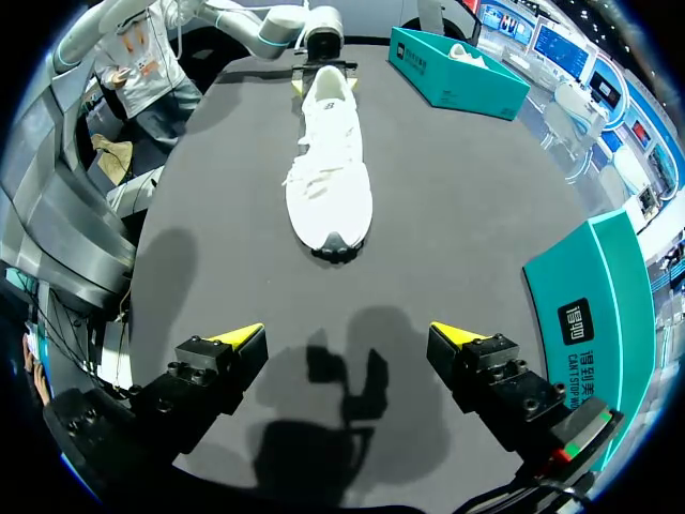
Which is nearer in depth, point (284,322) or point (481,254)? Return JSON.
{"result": "point (284,322)"}
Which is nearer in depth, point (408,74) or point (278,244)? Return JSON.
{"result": "point (278,244)"}
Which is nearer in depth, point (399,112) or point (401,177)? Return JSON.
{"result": "point (401,177)"}
